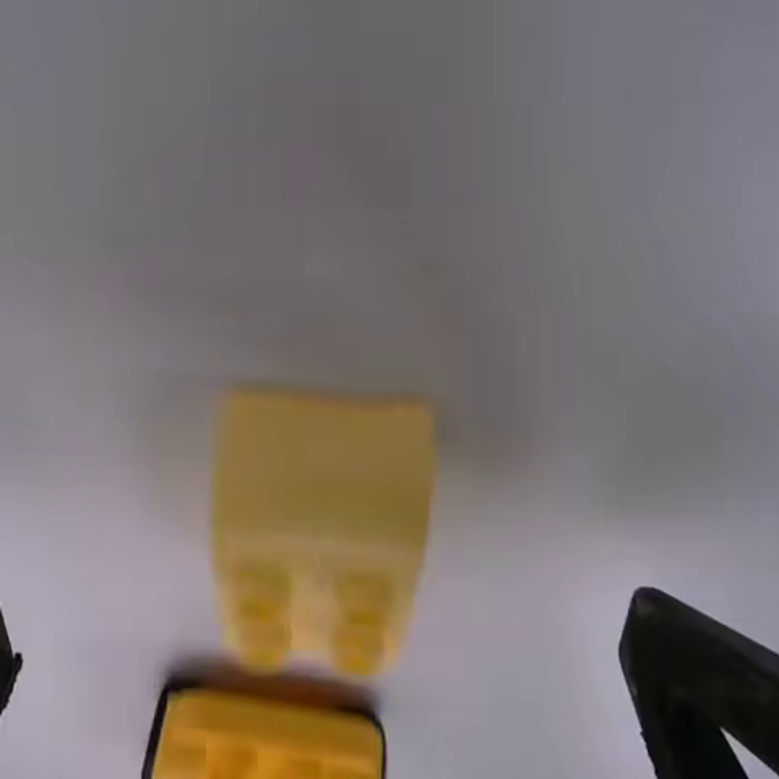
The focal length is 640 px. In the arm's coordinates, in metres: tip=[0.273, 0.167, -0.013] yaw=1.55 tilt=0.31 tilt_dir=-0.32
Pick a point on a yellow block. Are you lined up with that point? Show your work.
Yellow block: pixel (325, 471)
Where the gripper would land: (320, 586)
Gap right in the image: about 0.001 m
Gap up in the image: about 0.019 m
Image right, in the arm's axes = (cos(yaw), sin(yaw)) = (cos(1.55), sin(1.55)) = (0.021, 1.000)
Image up, in the arm's axes = (-sin(yaw), cos(yaw)) = (-1.000, 0.021)
Move = gap right * image right + gap up * image up = 0.001 * (0.021, 1.000) + 0.019 * (-1.000, 0.021) = (-0.019, 0.001) m
Goal = tip + move = (0.273, 0.167) + (-0.019, 0.001) = (0.254, 0.168) m
Distance to move = sqrt((-0.019)^2 + 0.001^2) = 0.019 m
Lined up (within 0.02 m)? 0.019 < 0.02, so yes
